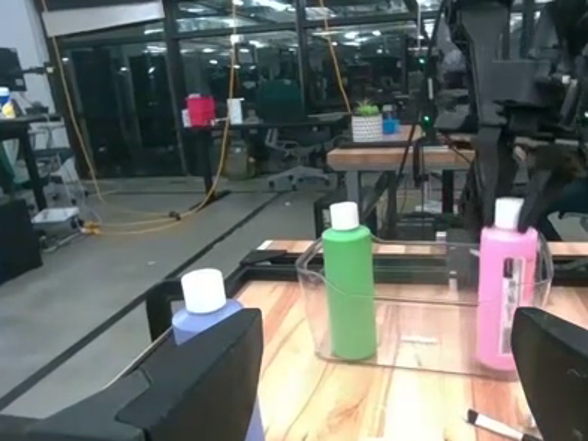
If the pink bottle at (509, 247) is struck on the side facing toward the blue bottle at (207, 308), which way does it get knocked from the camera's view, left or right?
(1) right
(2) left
(1) right
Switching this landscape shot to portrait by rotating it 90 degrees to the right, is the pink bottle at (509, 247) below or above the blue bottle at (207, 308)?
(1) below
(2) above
(1) below
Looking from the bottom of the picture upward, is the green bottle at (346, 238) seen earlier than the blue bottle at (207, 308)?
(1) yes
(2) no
(2) no
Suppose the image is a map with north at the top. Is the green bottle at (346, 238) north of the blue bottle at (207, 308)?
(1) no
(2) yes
(2) yes
